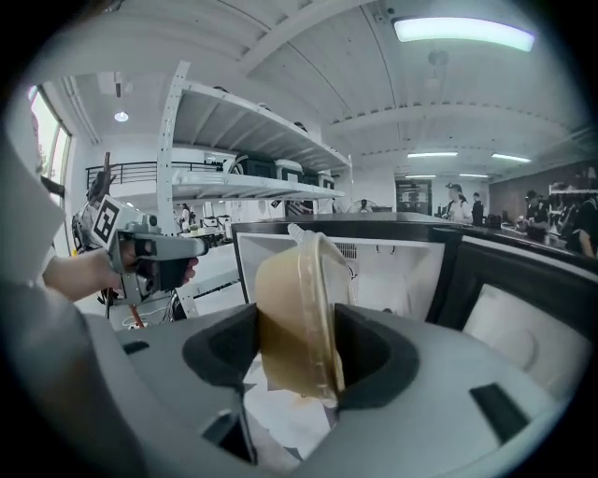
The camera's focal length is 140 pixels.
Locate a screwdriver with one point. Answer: no screwdriver in this image
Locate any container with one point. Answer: (294, 318)
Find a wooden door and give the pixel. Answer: no wooden door visible
